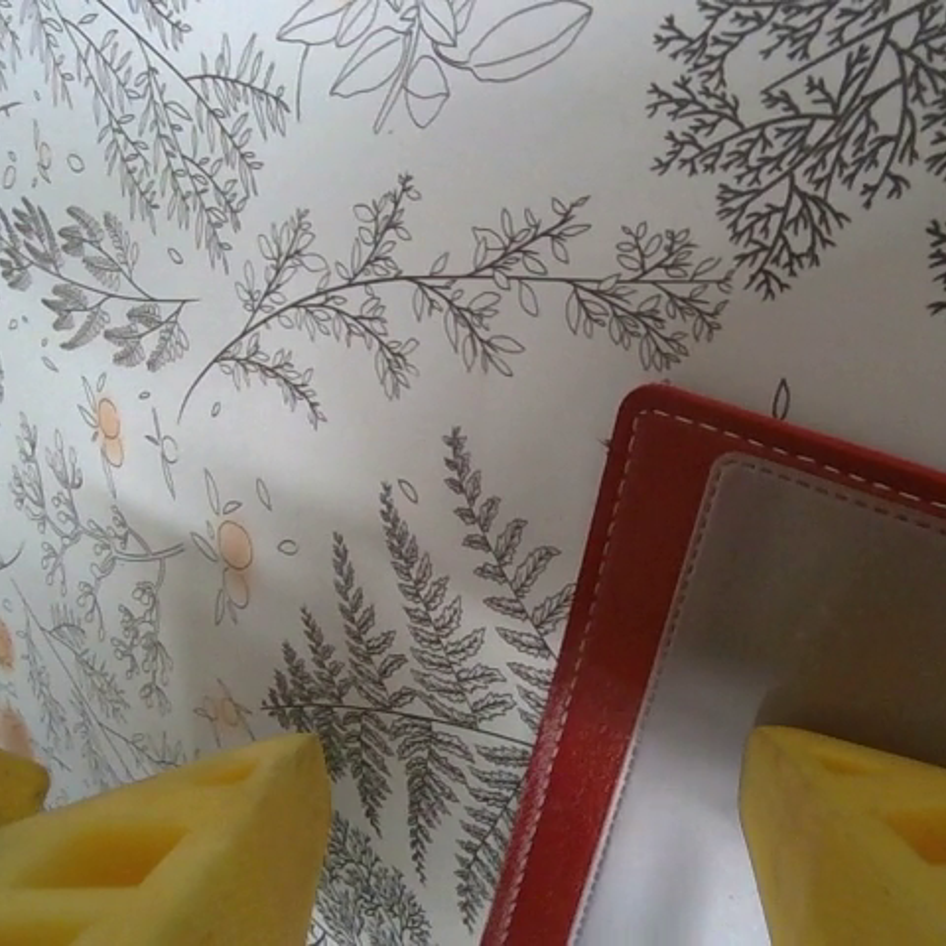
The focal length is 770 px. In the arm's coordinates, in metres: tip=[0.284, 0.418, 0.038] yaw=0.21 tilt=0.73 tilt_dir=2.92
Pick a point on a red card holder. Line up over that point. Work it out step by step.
Red card holder: pixel (749, 493)
Going straight down, the gripper lands at: (614, 711)
Error right in the picture: about 0.018 m
Error up in the picture: about 0.033 m
Picture right, in the arm's axes = (cos(yaw), sin(yaw)) = (cos(0.21), sin(0.21)) = (0.978, 0.208)
Picture up, in the arm's axes = (-sin(yaw), cos(yaw)) = (-0.208, 0.978)
Move = error right * picture right + error up * picture up = 0.018 * (0.978, 0.208) + 0.033 * (-0.208, 0.978) = (0.011, 0.036) m
Target = tip + move = (0.284, 0.418) + (0.011, 0.036) = (0.295, 0.454) m
Distance to move = sqrt(0.011^2 + 0.036^2) = 0.038 m
Lined up before the move (within 0.02 m)? 0.038 >= 0.02, so no
